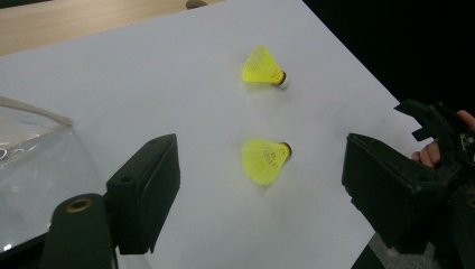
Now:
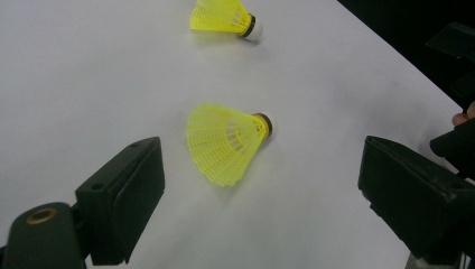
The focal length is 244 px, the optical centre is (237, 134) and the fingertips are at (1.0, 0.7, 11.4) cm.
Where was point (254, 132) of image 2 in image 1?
[280, 153]
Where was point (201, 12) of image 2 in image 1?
[250, 68]
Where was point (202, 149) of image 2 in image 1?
[249, 162]
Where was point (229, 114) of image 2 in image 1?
[265, 142]
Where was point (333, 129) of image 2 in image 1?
[332, 153]
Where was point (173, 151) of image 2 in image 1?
[232, 162]
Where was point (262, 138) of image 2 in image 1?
[285, 158]
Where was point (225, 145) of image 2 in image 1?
[262, 160]
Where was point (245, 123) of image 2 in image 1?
[275, 148]
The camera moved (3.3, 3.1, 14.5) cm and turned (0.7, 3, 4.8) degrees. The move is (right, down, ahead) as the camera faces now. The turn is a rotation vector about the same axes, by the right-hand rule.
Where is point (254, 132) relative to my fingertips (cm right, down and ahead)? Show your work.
Same point in image 1: (280, 153)
Lens distortion: small, but the shift is too small to rely on once the turn is undone
Estimated depth ~ 19.8 cm
Right of the camera = (x - centre x) * depth / focal length = (254 - 237) * 19.8 / 244 = 1.4 cm
Down from the camera = (y - centre y) * depth / focal length = (132 - 134) * 19.8 / 244 = -0.2 cm
Offset = (right, down, depth) - fingertips = (1.4, -0.2, 19.8) - (1.0, 0.7, 11.4) = (0.4, -0.9, 8.4) cm
Between the fingers? no
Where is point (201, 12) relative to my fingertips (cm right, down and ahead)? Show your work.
Same point in image 1: (250, 68)
Lens distortion: small
With the camera's turn undone = (250, 68) rotated by (-0.7, -3, -4.8) degrees = (232, 71)
Parallax in y = 71 - 12 = 59 px
Pixels from centre = 71 - 134 = -63 px
Depth = (focal length * move down - pixels from centre * move ahead) / parallax = (244 * 3.1 - (-63) * 14.5) / 59 = (756.4 - (-913.5)) / 59 = 1669.9 / 59 = 28.3 cm
Right of the camera = (x - centre x) * depth / focal length = (201 - 237) * 28.3 / 244 = -4.2 cm
Down from the camera = (y - centre y) * depth / focal length = (12 - 134) * 28.3 / 244 = -14.2 cm
Offset = (right, down, depth) - fingertips = (-4.2, -14.2, 28.3) - (1.0, 0.7, 11.4) = (-5.2, -14.9, 16.9) cm
Between the fingers? no
